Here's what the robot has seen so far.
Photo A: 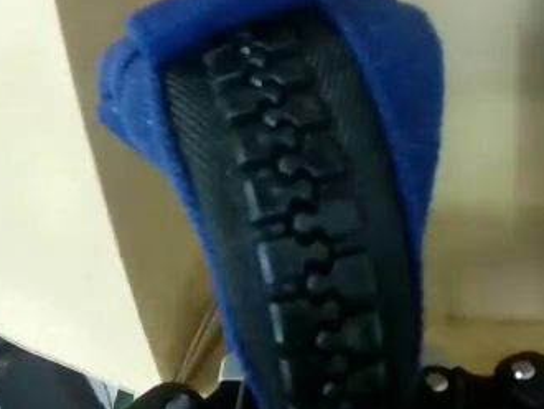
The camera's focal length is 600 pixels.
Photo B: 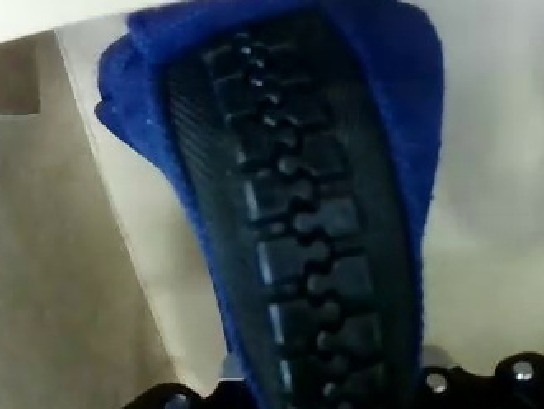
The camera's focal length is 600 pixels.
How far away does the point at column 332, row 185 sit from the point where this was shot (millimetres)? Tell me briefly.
It's roughly 82 millimetres from the lens.
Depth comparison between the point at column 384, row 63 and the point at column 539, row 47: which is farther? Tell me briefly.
That would be the point at column 539, row 47.
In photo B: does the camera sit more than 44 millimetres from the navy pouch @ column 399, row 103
yes
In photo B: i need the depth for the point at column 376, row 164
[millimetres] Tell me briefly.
Approximately 82 millimetres.
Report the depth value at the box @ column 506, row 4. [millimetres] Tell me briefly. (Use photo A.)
Somewhere near 221 millimetres.
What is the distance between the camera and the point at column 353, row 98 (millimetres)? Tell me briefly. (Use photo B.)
About 82 millimetres.
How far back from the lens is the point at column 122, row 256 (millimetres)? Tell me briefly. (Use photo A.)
Depth: 246 millimetres.
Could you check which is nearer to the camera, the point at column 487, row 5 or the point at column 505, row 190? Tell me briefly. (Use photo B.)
The point at column 487, row 5 is the nearer one.
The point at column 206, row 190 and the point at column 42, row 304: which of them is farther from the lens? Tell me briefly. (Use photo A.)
That's the point at column 42, row 304.
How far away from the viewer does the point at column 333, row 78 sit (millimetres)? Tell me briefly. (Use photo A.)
That's 87 millimetres.
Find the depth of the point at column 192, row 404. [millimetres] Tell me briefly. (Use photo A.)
Its depth is about 113 millimetres.
